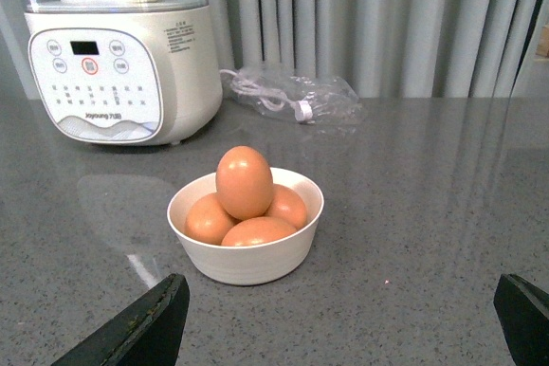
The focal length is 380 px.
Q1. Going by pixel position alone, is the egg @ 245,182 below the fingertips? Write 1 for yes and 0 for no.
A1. 0.

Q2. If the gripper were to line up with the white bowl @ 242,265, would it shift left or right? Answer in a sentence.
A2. To center on the white bowl @ 242,265, the arm must translate left.

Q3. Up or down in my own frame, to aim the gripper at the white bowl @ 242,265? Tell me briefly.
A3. The gripper should go down.

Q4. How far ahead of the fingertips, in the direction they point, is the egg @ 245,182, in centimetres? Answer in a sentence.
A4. Moving straight along its axis, the tool tip reaches the level of the egg @ 245,182 after 15.7 cm.

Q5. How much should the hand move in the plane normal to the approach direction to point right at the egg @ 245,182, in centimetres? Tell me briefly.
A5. It's 4.9 cm left and 5.1 cm down.

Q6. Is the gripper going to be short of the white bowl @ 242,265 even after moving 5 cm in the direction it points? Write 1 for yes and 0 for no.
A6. 1

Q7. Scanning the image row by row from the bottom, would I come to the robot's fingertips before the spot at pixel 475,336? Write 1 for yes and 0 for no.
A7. 0.

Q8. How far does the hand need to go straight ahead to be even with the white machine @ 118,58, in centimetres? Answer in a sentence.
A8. Moving straight along its axis, the tool tip reaches the level of the white machine @ 118,58 after 34.9 cm.

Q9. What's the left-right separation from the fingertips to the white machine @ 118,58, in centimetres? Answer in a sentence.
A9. Taken left-right from the claw, the white machine @ 118,58 is located 20.9 cm left.

